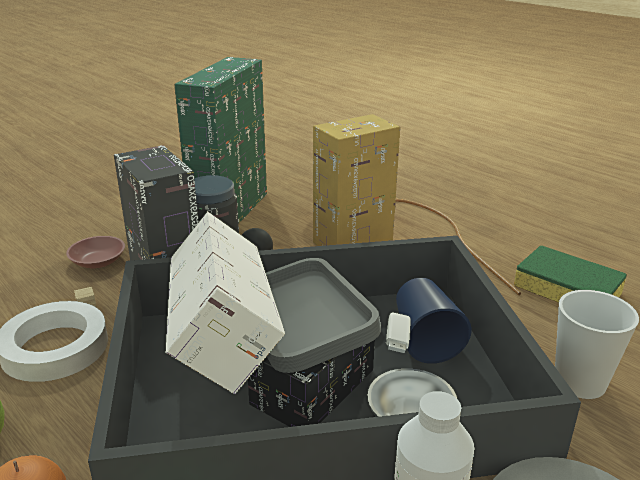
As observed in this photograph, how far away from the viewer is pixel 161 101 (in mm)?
1552

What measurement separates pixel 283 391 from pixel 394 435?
0.395 ft

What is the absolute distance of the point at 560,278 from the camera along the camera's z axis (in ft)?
2.630

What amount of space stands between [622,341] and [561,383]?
3.71 inches

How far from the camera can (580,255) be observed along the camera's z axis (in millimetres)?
913

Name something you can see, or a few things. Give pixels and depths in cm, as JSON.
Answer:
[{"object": "tray", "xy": [318, 315], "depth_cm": 65.4}]

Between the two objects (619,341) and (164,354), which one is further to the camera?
(164,354)

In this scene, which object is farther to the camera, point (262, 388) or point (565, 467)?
point (262, 388)

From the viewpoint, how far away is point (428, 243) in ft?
2.594

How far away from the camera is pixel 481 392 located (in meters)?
0.660

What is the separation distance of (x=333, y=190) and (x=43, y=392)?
41.9 cm

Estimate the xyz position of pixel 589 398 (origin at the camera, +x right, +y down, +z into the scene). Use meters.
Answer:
(0.273, 0.161, 0.657)

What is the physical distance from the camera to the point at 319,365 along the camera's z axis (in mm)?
597

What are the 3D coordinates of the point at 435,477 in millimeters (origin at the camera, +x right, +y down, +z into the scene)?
(84, 172, 469)

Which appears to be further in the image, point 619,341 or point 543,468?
point 619,341

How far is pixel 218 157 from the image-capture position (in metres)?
0.890

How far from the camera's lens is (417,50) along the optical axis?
80.49 inches

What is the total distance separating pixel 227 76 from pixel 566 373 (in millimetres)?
573
